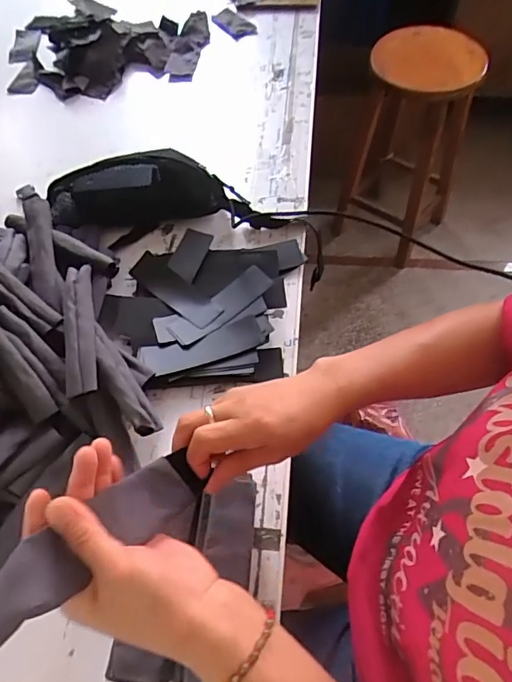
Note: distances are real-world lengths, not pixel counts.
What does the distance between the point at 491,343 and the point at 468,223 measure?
1.497 m

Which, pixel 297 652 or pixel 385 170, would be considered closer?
pixel 297 652

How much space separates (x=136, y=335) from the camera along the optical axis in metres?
0.671

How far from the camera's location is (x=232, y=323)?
652 mm

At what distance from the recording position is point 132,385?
58.8 cm

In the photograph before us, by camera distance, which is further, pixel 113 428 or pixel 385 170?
pixel 385 170

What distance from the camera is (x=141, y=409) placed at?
1.870 feet

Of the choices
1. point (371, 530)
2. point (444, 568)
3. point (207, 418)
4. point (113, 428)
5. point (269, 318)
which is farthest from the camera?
point (269, 318)

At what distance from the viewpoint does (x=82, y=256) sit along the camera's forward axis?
0.673 metres

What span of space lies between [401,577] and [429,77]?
4.132 ft

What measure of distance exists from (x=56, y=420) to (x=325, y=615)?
1.304 feet

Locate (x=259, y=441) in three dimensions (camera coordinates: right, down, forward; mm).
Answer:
(3, 77, 378)

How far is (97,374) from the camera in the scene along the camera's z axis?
0.572 metres

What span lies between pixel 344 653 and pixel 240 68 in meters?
1.016

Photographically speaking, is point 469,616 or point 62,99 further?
point 62,99

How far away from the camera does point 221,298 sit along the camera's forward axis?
676 mm

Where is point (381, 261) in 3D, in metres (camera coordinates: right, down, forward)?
(0.437, -0.276, 1.705)

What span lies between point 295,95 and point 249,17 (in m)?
0.308

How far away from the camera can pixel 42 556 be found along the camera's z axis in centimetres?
29.7

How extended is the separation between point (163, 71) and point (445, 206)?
1.095 meters

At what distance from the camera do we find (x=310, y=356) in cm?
148.3

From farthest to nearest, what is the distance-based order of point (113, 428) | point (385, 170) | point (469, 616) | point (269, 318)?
point (385, 170) > point (269, 318) > point (113, 428) > point (469, 616)

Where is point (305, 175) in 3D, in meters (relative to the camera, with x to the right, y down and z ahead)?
(0.083, -0.279, 0.827)
